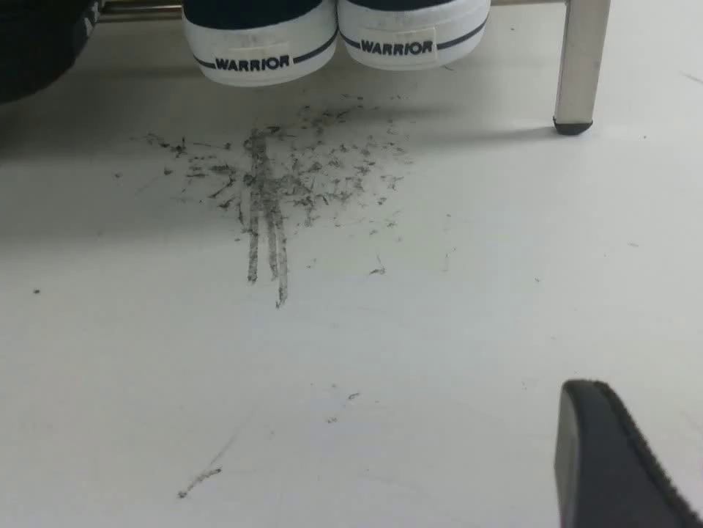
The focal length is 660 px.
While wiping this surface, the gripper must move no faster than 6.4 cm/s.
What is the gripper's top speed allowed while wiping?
6.4 cm/s
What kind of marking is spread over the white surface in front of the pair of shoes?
Black scuffs and streaks
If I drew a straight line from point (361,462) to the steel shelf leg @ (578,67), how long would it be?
0.242m.
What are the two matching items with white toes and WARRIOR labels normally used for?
They are worn on the feet to protect them while walking.
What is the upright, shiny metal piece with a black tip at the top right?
A metal leg of a stand or rack
